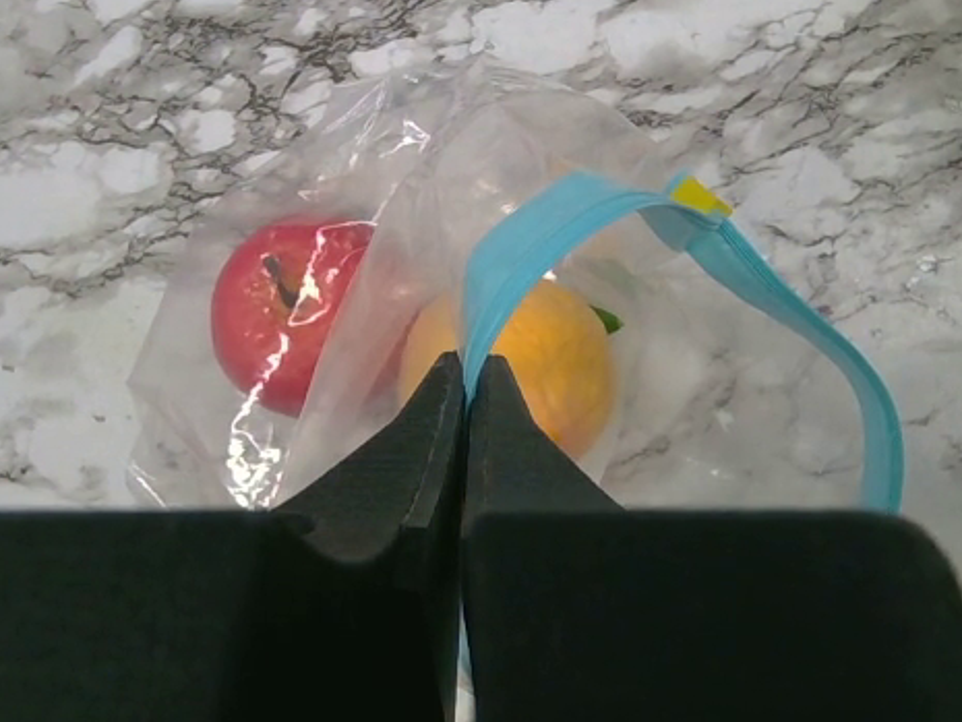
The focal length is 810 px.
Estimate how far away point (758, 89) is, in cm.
34.4
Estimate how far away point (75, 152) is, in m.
0.389
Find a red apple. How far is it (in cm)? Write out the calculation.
Pixel: (282, 284)
Edges: (241, 390), (310, 219)
Apparent span = √((310 - 241)² + (390 - 219)²) = 184 px
Actual span ≈ 6.6 cm
Depth = focal length · actual span / apparent span = 810 · 6.6 / 184 = 29.1 cm
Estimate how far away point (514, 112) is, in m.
0.352
